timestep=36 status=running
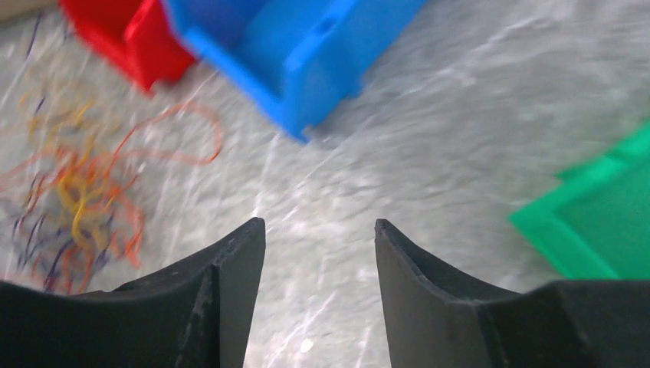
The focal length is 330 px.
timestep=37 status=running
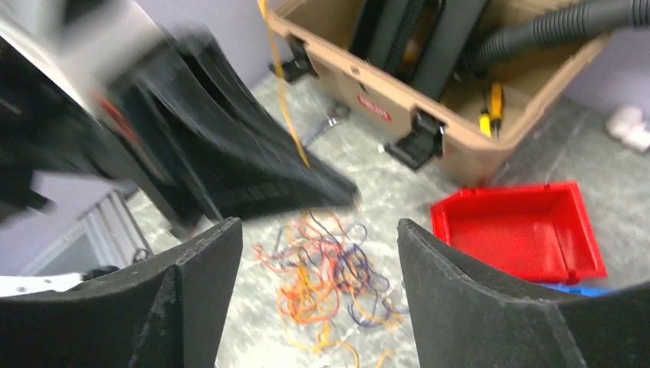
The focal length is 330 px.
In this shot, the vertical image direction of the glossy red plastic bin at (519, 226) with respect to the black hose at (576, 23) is down.
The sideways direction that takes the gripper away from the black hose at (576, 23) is left.
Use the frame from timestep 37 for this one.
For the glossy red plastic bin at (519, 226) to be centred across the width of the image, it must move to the left.
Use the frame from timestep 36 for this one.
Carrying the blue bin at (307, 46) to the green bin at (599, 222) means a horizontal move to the right in the frame.
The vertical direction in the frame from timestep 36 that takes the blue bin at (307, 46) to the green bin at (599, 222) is down.
